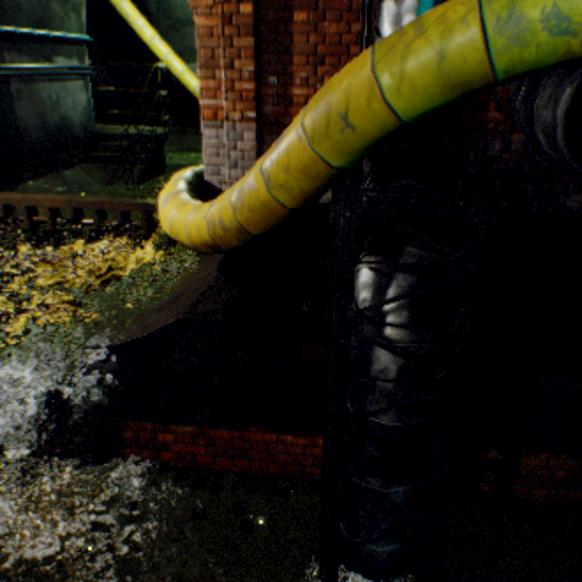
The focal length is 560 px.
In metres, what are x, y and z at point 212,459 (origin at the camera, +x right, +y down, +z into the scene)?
(-0.69, 1.50, 4.85)

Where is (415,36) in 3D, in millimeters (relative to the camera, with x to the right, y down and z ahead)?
(557, -1114, 2640)

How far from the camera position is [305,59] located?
5.78 m

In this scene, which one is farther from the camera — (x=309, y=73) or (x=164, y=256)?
(x=164, y=256)

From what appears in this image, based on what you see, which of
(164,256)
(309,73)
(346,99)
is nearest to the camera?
(346,99)

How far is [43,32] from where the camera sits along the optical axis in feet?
32.3

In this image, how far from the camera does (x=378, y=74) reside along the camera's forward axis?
9.01 ft

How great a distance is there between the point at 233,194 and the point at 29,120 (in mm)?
7342

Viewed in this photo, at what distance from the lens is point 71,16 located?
1086 centimetres

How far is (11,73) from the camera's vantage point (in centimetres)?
909

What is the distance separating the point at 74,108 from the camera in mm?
11159

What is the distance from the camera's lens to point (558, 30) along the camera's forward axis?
239cm

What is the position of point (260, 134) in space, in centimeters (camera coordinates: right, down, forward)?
(-31, -157, 608)

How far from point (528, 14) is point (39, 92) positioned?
9.46 m

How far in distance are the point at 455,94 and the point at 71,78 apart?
10.0m

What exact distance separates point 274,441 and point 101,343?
5.34ft

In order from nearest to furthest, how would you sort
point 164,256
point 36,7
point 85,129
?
point 164,256 → point 36,7 → point 85,129

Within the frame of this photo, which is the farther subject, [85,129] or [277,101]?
[85,129]

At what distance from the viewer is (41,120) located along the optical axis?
1011 centimetres

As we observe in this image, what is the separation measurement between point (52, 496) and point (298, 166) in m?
4.37

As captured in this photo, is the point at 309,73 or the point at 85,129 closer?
the point at 309,73

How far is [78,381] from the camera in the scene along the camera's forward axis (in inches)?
184

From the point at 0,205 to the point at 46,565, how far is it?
4.26 meters
